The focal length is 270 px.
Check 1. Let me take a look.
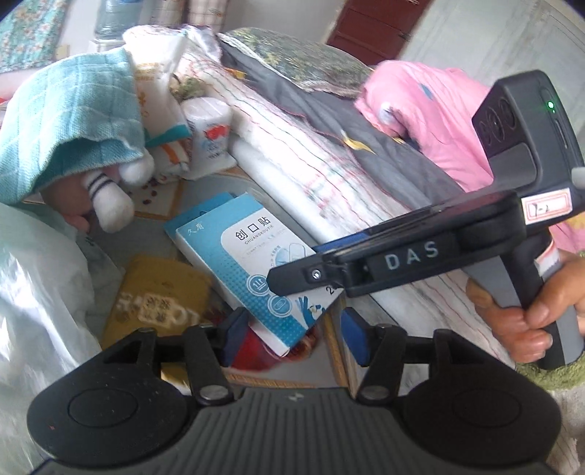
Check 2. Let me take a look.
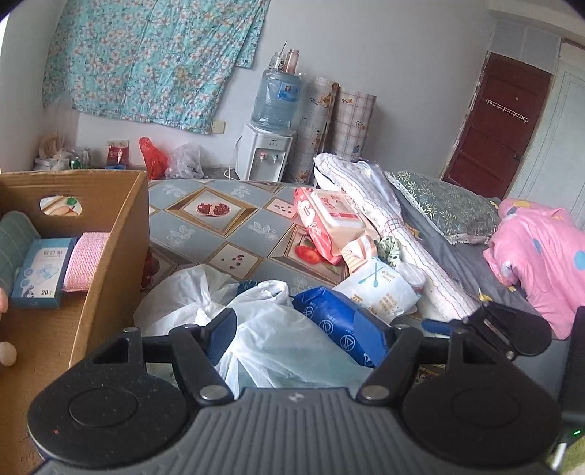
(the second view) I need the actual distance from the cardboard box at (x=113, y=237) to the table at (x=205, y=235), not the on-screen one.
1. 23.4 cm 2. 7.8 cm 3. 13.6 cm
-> 1
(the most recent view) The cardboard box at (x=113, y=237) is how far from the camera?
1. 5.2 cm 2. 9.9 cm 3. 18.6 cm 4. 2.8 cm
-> 3
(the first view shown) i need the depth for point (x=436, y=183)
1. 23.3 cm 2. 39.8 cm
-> 2
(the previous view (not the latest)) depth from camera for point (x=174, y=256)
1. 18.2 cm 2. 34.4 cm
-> 1
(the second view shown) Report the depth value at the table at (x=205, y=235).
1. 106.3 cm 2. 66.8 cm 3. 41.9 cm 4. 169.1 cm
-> 3
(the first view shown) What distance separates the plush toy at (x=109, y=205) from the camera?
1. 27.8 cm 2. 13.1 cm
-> 2
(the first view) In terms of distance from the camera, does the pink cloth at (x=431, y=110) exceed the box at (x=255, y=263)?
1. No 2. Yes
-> 2
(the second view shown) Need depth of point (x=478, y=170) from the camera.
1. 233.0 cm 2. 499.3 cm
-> 1
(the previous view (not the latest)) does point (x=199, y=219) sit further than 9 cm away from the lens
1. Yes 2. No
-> 1
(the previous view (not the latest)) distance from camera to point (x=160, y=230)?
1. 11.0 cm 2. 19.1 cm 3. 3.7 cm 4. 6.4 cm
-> 2
